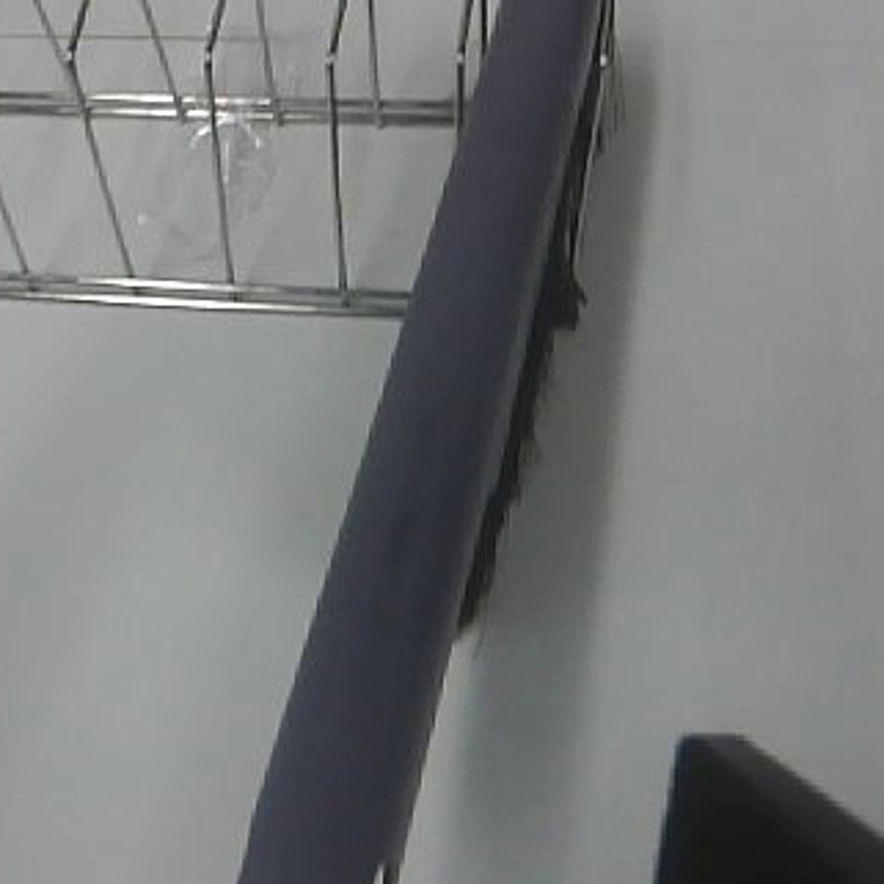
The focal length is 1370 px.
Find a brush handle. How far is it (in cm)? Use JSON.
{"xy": [348, 750], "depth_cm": 25.9}
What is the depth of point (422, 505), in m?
0.289
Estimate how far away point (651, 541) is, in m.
0.416
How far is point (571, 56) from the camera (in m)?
0.379
